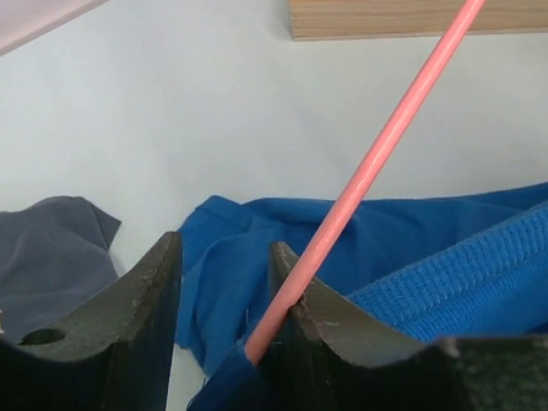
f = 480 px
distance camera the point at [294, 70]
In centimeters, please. 47 centimeters
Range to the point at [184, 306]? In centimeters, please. 36 centimeters
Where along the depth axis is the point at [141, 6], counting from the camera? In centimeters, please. 55 centimeters
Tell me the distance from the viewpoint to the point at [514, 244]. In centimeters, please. 15 centimeters
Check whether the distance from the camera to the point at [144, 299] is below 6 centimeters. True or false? false
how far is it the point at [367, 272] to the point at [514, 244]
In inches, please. 8 inches
